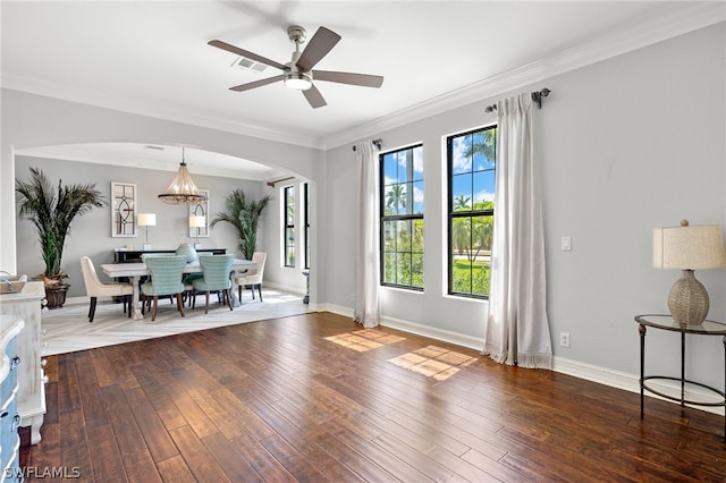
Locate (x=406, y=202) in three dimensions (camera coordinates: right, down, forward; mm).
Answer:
(574, -515, 4855)

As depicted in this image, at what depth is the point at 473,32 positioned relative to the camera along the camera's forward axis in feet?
9.34

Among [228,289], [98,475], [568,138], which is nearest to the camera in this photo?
[98,475]

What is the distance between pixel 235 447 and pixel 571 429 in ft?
6.71

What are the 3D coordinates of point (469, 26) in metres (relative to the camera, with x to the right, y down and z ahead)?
(0.80, -1.61, 2.77)

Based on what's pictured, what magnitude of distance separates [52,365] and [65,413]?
4.30 ft

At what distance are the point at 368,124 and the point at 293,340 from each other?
3.05 meters

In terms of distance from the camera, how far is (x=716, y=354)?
99.2 inches

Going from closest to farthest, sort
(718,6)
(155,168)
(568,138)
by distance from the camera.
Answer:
1. (718,6)
2. (568,138)
3. (155,168)

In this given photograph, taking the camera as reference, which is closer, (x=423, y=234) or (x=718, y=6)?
(x=718, y=6)

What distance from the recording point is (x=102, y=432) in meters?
2.29

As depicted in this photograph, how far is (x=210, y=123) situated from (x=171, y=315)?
2992mm

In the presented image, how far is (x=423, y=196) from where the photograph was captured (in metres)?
4.54

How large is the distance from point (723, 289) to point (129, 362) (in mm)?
4897

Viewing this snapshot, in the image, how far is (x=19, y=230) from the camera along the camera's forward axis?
6223 millimetres

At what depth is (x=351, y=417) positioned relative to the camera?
249 cm

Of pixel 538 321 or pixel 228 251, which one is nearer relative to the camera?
pixel 538 321

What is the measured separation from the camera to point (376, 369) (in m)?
3.40

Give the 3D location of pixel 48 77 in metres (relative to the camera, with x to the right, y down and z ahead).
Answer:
(-3.07, -1.60, 3.60)

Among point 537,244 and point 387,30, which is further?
point 537,244

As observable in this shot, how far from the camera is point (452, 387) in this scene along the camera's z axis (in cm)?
298

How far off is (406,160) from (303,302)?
3315 millimetres

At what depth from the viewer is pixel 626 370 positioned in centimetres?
291
